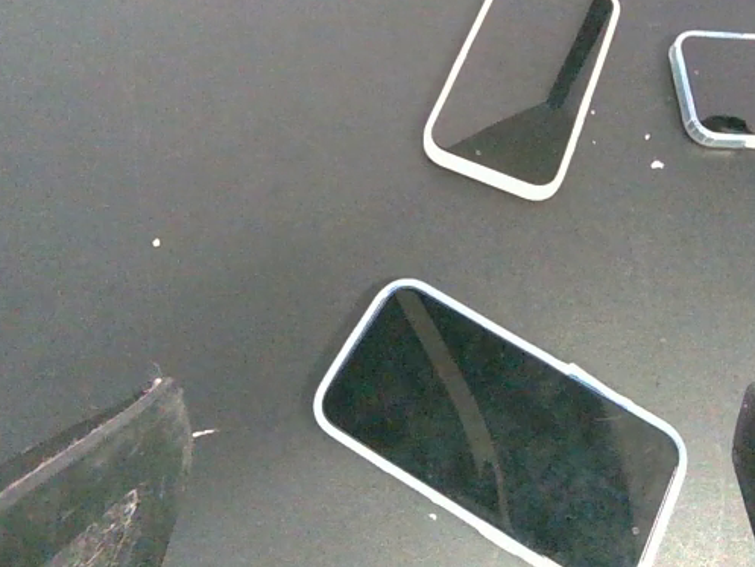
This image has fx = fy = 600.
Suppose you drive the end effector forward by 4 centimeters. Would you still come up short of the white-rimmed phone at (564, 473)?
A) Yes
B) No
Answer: A
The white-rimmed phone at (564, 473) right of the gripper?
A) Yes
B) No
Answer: A
